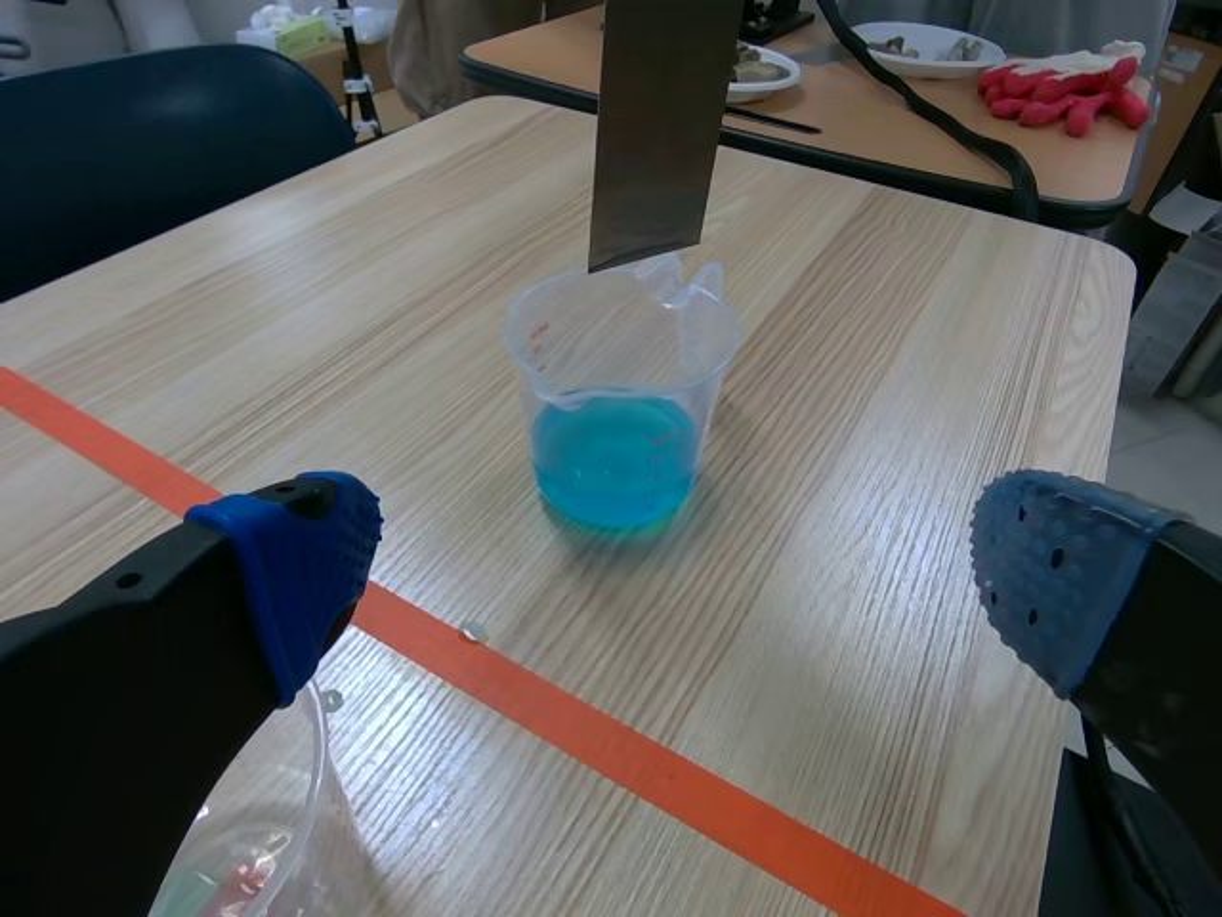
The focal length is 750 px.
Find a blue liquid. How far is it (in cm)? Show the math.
Location: (617, 457)
Edge pixels: (535, 462), (694, 462)
Size in pixels = 694 - 535 = 159 px
Real size ≈ 6.8 cm
Distance from the camera = focal length · real size / size in pixels = 750 · 6.8 / 159 = 32.1 cm
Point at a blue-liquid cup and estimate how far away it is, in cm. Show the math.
Location: (621, 352)
Edge pixels: (609, 273), (663, 517)
Size in pixels = √((663 - 609)² + (517 - 273)²) = 250 px
Real size ≈ 11.1 cm
Distance from the camera = focal length · real size / size in pixels = 750 · 11.1 / 250 = 33.3 cm
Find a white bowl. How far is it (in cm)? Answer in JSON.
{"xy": [930, 39], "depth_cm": 90.6}
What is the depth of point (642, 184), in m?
0.295
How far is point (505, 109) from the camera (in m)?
0.730
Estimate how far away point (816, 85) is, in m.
0.800
